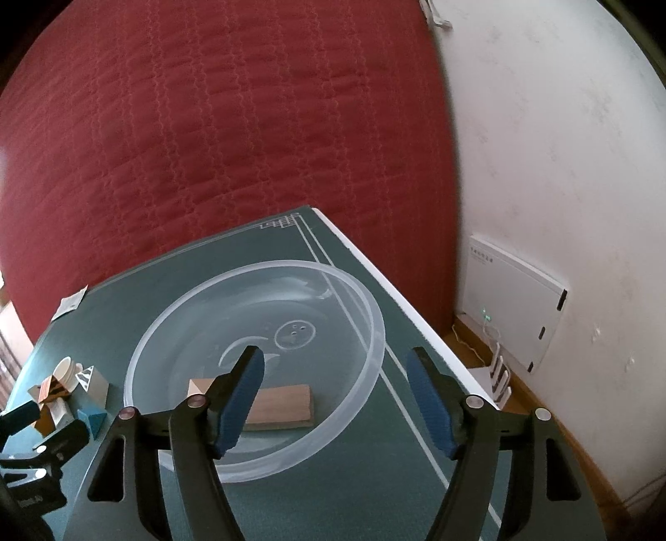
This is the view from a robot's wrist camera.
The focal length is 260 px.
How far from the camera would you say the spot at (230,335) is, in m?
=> Close to 0.231 meters.
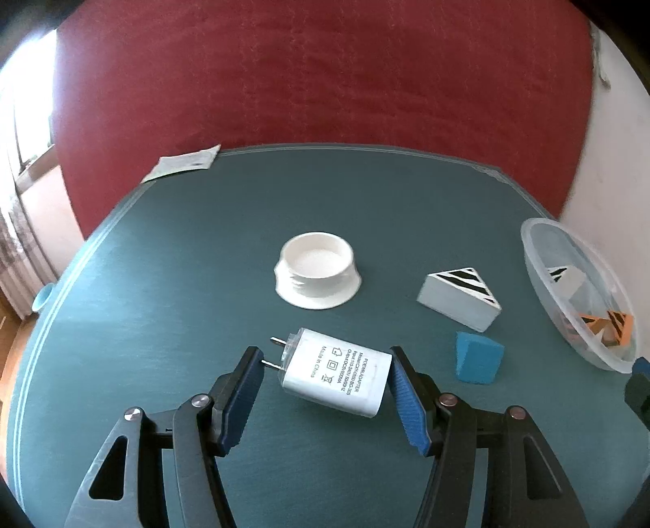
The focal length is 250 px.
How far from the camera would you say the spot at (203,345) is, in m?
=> Close to 0.149 meters.
